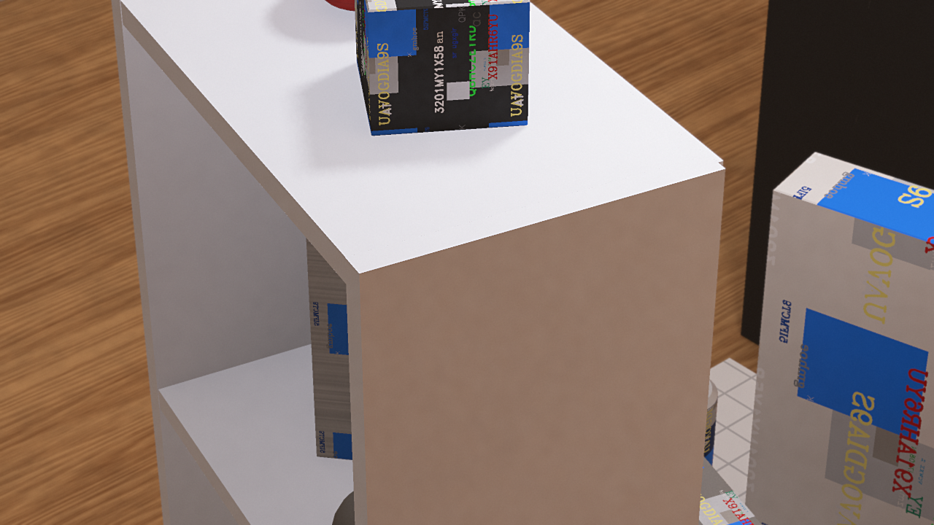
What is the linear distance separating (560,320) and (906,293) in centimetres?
42.5

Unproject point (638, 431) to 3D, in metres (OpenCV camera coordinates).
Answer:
(0.082, 0.081, 1.051)

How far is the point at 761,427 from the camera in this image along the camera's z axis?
1.470 meters

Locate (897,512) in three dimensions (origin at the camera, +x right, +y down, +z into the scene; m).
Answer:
(0.281, 0.163, 1.436)

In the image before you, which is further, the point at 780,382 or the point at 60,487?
the point at 60,487

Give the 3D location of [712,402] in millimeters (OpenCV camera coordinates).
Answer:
(166, 94, 1484)

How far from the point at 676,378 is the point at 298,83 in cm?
23.0

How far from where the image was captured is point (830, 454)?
144.6cm

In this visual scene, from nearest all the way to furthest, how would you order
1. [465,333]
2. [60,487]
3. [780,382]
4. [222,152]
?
[465,333] < [222,152] < [780,382] < [60,487]

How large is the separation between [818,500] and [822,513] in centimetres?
1.0

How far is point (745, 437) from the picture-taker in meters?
1.664

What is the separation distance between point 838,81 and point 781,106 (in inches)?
4.53

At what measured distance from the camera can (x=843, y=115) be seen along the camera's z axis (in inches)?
111.79

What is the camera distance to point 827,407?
142.9 centimetres

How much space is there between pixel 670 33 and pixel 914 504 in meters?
2.586

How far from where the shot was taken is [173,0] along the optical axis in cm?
113.3

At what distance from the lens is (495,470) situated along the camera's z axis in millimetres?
1018

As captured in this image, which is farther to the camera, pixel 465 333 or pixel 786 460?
pixel 786 460

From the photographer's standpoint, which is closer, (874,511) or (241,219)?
(241,219)

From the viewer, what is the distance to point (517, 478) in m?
1.028

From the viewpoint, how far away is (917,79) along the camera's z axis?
2.718m

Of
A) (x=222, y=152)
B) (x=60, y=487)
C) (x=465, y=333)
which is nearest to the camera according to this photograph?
(x=465, y=333)

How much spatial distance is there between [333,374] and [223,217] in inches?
4.62
